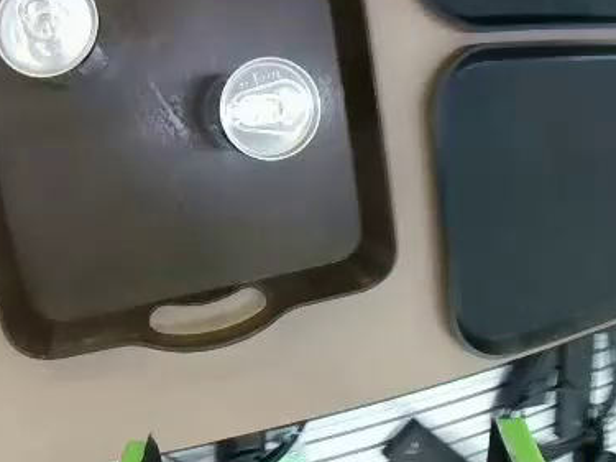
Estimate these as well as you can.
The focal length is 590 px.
The real-world width of one of the cans is close to 5.2 cm.
